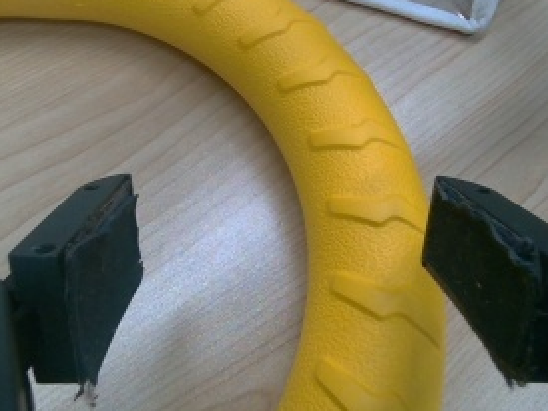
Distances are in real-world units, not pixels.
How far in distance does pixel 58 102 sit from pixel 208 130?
0.064 metres

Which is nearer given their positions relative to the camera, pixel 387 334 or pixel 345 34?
pixel 387 334

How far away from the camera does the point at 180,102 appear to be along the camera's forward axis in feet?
0.605

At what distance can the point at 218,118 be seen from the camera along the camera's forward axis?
0.183m

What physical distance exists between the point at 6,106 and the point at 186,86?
7.5cm

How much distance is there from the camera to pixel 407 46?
213mm

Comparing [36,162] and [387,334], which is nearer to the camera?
[387,334]

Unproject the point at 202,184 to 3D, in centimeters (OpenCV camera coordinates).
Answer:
(-2.8, -0.8, 16.9)

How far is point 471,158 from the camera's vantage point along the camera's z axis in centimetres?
18.9

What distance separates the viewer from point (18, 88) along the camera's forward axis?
178 millimetres

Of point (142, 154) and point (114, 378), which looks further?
point (142, 154)

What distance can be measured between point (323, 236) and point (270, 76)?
0.061 m

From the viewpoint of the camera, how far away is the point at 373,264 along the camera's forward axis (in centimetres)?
11.8

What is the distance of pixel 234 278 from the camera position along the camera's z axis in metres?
0.155

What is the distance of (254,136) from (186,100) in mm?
34

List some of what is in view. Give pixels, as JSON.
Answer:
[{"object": "ring", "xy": [351, 170]}]

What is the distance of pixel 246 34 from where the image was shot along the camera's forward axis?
0.511 feet

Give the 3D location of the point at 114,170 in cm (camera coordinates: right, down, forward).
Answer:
(-6.3, -1.4, 16.8)
